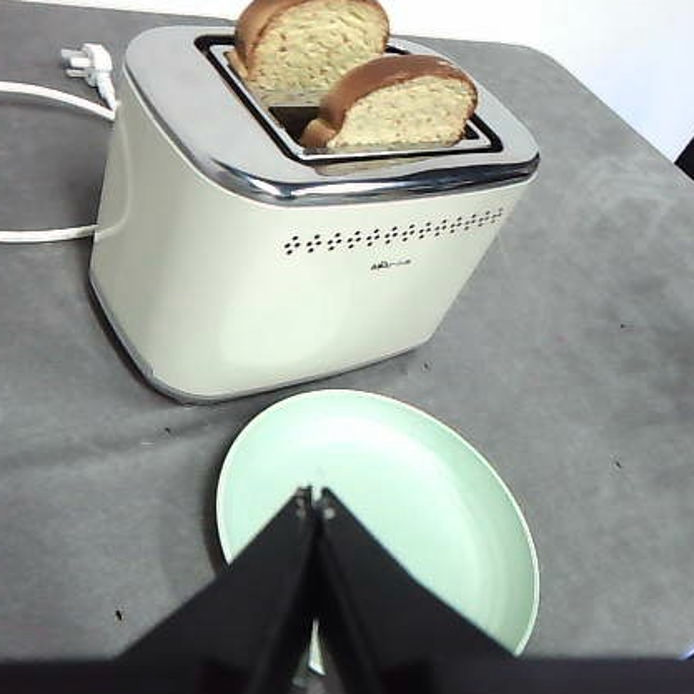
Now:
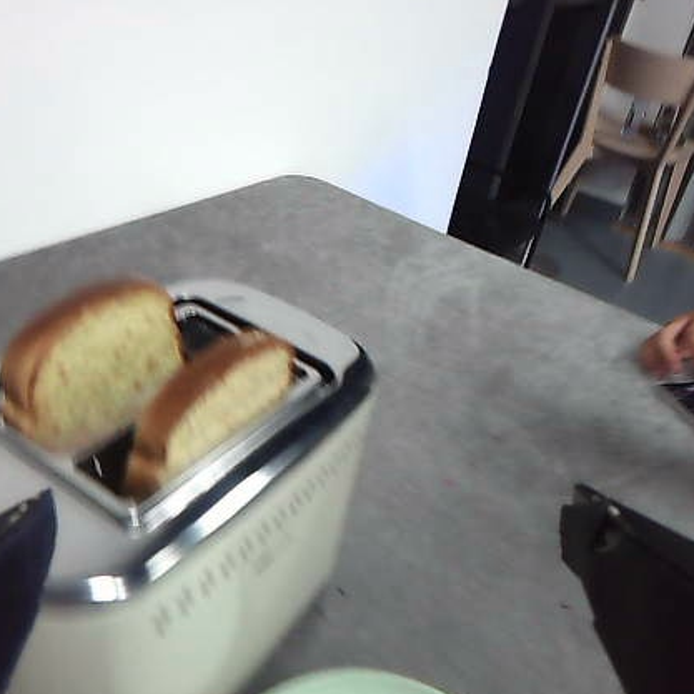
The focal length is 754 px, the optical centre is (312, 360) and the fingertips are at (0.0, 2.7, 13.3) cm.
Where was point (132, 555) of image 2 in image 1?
[288, 179]
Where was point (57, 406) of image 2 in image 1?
[269, 69]
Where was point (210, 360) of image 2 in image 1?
[407, 60]
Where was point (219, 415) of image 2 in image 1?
[395, 118]
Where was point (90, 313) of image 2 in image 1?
[323, 1]
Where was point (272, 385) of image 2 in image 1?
[446, 123]
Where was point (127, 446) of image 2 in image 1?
[312, 117]
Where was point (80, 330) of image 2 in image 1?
[310, 12]
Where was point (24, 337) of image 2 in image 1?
out of view
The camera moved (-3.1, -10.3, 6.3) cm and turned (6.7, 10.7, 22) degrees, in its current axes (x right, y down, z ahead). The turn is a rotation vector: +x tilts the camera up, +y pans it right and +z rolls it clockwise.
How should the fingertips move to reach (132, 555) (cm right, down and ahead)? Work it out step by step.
In image 1: (288, 179)
Lens distortion: small
Corrected for the turn = (288, 179) rotated by (-6.7, -10.7, -22) degrees = (99, 313)
Parallax in y = 313 − 555 = -242 px
Pixels from centre = 313 − 360 = -47 px
Depth = (focal length × move down − pixels from centre × move ahead) ÷ parallax = (754 × (-10.3) − (-47) × 6.3) ÷ (-242) = (-7766.2 − (-296.1)) ÷ (-242) = -7470.1 ÷ (-242) = 30.9 cm
Right of the camera = (x − centre x) × depth ÷ focal length = (132 − 312) × 30.9 ÷ 754 = -7.4 cm
Down from the camera = (y − centre y) × depth ÷ focal length = (555 − 360) × 30.9 ÷ 754 = 8.0 cm
Offset = (right, down, depth) − fingertips = (-7.4, 8.0, 30.9) − (0.0, 2.7, 13.3) = (-7.4, 5.3, 17.6) cm
Between the fingers? no
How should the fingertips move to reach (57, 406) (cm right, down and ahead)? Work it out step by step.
In image 1: (269, 69)
Lens distortion: small
Corrected for the turn = (269, 69) rotated by (-6.7, -10.7, -22) degrees = (41, 219)
Parallax in y = 219 − 406 = -187 px
Pixels from centre = 219 − 360 = -141 px
Depth = (focal length × move down − pixels from centre × move ahead) ÷ parallax = (754 × (-10.3) − (-141) × 6.3) ÷ (-187) = (-7766.2 − (-888.3)) ÷ (-187) = -6877.9 ÷ (-187) = 36.8 cm
Right of the camera = (x − centre x) × depth ÷ focal length = (57 − 312) × 36.8 ÷ 754 = -12.4 cm
Down from the camera = (y − centre y) × depth ÷ focal length = (406 − 360) × 36.8 ÷ 754 = 2.2 cm
Offset = (right, down, depth) − fingertips = (-12.4, 2.2, 36.8) − (0.0, 2.7, 13.3) = (-12.4, -0.5, 23.5) cm
Between the fingers? no
